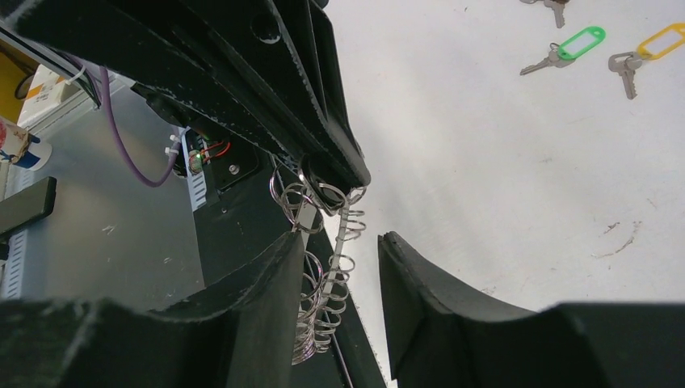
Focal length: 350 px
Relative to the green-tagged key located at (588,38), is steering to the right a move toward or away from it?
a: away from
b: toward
b

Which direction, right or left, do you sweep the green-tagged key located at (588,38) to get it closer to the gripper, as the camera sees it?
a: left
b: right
a

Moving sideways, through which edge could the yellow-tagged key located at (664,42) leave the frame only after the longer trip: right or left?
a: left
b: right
a

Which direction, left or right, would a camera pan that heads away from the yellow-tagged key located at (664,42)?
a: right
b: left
b

